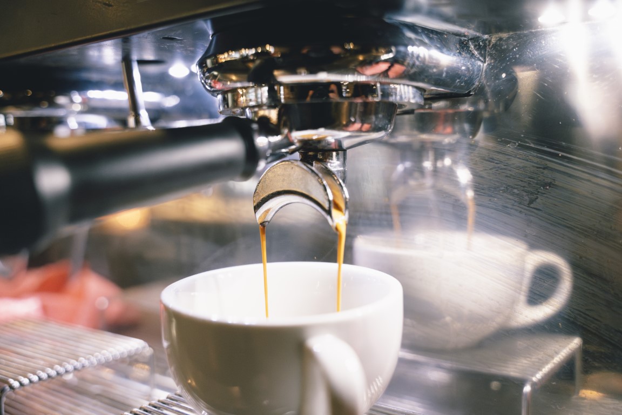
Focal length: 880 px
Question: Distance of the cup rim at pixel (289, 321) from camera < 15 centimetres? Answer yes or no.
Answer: No.

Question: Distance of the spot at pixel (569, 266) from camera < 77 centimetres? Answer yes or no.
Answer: Yes.

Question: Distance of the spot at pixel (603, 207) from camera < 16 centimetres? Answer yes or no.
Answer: No.

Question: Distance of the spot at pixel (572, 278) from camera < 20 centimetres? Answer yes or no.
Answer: No.

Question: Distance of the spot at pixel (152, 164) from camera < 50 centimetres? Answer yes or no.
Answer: Yes.

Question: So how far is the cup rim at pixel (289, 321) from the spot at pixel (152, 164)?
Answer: 3.3 inches.

